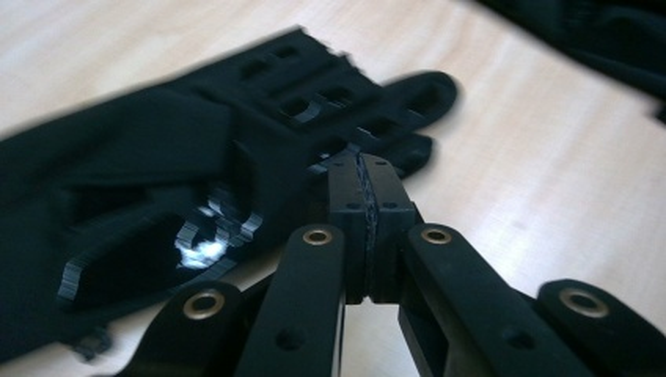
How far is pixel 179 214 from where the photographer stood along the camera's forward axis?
13.9 cm

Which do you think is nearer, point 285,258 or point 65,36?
point 285,258

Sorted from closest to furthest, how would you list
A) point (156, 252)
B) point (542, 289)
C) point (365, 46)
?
point (542, 289), point (156, 252), point (365, 46)

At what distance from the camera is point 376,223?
0.279 feet

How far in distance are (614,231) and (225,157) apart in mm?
170

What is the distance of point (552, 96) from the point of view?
17.0 centimetres

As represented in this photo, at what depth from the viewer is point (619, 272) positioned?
0.455 feet

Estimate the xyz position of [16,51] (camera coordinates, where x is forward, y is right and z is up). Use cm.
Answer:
(17.4, -16.2, 7.1)

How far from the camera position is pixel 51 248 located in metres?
0.132

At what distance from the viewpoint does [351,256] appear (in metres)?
0.086

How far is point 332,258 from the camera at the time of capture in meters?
0.070

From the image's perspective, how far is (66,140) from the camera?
14.6cm

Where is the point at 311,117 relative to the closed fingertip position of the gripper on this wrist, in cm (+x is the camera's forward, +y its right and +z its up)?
(4.3, -2.0, 3.4)

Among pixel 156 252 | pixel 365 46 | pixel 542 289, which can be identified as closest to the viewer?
pixel 542 289

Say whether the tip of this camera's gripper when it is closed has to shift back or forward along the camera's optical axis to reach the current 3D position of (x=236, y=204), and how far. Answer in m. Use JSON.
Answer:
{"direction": "forward", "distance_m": 0.028}

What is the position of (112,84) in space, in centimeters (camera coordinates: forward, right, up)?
(16.8, -11.0, 5.2)

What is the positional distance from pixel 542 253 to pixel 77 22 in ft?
0.842

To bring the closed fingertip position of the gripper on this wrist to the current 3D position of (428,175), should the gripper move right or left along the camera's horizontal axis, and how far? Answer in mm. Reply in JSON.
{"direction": "right", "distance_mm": 33}

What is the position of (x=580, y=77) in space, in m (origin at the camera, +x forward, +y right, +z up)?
(0.175, 0.128, 0.058)

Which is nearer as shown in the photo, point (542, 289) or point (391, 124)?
point (542, 289)

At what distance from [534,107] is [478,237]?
76mm

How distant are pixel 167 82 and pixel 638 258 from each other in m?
0.224

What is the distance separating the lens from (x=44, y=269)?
0.129 m

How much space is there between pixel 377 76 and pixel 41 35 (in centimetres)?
17.8

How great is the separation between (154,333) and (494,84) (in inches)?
7.04

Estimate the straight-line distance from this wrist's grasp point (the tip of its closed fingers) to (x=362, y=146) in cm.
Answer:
4.4

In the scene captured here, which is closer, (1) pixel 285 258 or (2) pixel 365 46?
(1) pixel 285 258
